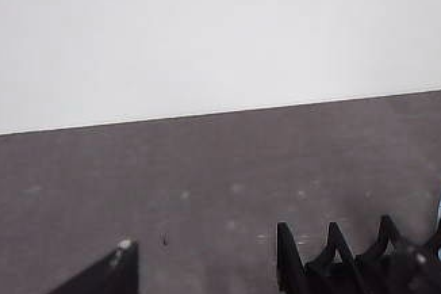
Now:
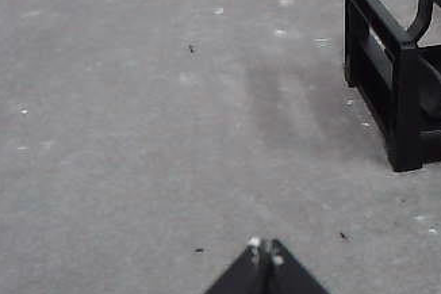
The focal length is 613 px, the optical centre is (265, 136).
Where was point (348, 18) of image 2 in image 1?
[279, 242]
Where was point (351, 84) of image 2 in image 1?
[280, 288]
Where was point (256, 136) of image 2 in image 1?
out of view
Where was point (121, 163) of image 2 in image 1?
out of view
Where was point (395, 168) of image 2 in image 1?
out of view
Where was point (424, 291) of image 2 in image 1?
out of view
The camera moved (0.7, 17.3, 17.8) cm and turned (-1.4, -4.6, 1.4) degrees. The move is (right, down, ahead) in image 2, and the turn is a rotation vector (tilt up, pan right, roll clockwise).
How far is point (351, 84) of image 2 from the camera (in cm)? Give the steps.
Match in image 1: (280, 288)
Lens distortion: small
Corrected for the turn = (280, 288) rotated by (1.4, 4.6, -1.4) degrees = (333, 272)
Disparity in y = 272 − 84 = 188 px
Pixels from centre = 272 − 136 = 136 px
Depth = (focal length × move down − pixels from centre × move ahead) / disparity = (613 × 17.3 − 136 × 17.8) / 188 = (10604.9 − 2420.8) / 188 = 8184.1 / 188 = 43.5 cm
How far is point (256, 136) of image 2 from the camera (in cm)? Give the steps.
Match in image 1: out of view, so can't triangulate
Depth by eye ≈ 38.9 cm
